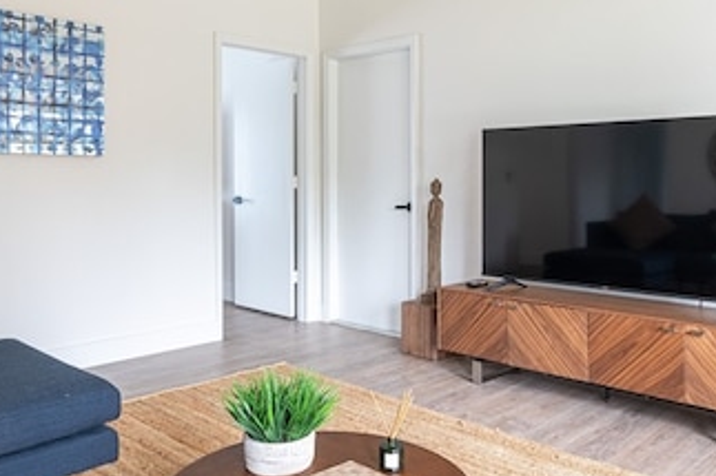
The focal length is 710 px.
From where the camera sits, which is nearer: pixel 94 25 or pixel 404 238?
pixel 94 25

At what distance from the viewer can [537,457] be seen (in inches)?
114

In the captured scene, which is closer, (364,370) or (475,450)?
(475,450)

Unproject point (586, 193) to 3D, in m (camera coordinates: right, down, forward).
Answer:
(1.18, -0.23, 3.63)

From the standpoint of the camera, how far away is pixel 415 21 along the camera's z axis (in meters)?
4.70

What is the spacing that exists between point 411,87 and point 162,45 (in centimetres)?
163

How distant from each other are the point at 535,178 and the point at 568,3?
3.43 feet

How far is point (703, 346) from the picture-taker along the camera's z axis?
3.06 m

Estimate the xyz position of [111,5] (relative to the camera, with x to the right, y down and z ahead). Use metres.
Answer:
(-1.45, -1.38, 4.14)

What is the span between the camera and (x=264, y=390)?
5.85 ft

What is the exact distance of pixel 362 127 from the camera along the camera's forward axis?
17.1 feet

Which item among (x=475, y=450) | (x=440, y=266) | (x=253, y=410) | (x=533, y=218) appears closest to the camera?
(x=253, y=410)

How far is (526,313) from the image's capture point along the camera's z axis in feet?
12.1

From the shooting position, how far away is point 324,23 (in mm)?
5245

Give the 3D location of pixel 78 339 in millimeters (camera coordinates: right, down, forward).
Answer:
(-1606, 576, 4203)

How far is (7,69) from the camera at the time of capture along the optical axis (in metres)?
3.75

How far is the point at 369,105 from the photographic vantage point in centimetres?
513

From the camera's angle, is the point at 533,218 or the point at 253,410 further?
the point at 533,218

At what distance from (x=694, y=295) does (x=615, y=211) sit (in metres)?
0.54

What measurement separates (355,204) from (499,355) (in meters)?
1.88

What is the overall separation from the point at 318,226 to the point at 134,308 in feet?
5.06

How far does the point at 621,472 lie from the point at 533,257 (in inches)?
56.0

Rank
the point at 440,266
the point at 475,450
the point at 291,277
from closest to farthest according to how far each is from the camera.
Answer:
the point at 475,450 → the point at 440,266 → the point at 291,277
